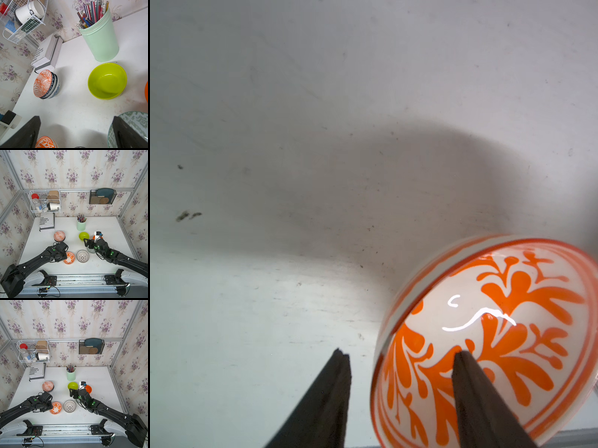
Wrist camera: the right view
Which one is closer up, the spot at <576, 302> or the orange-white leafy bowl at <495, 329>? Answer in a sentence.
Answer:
In the comparison between the spot at <576, 302> and the orange-white leafy bowl at <495, 329>, the closer to the camera is the spot at <576, 302>.
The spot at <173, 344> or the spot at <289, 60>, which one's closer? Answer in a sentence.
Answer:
Of the spot at <173, 344> and the spot at <289, 60>, the one nearer the lens is the spot at <289, 60>.
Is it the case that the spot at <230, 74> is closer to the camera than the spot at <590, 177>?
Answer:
Yes.
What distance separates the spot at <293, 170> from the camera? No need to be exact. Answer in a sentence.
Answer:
The photo places the spot at <293, 170> at a depth of 123 millimeters.
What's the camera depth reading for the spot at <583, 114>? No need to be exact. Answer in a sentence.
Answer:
The spot at <583, 114> lies at roughly 128 millimeters from the camera.
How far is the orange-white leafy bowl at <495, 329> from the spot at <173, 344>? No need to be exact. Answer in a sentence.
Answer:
A straight line from the orange-white leafy bowl at <495, 329> to the spot at <173, 344> would be 177 millimeters long.
